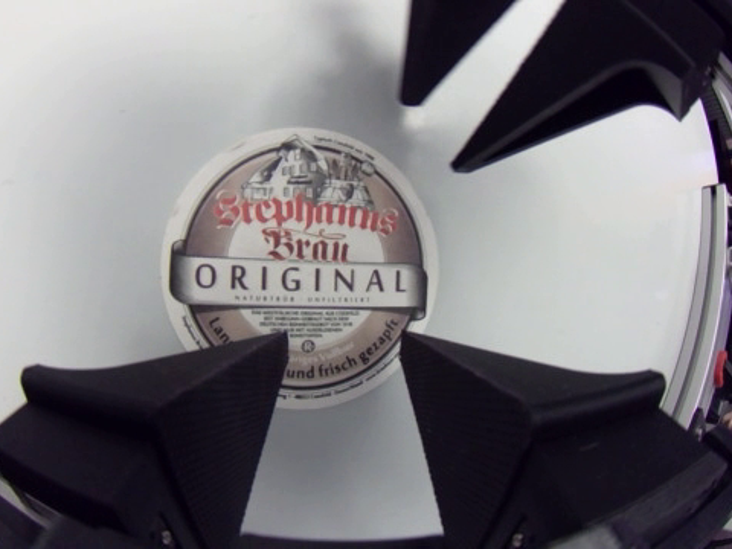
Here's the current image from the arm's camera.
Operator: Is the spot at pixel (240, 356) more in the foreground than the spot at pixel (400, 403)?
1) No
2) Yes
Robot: 2
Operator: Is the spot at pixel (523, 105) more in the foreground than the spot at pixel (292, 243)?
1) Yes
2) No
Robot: 1
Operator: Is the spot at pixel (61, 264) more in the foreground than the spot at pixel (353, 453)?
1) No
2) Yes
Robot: 2
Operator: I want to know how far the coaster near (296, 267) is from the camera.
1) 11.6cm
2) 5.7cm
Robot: 1
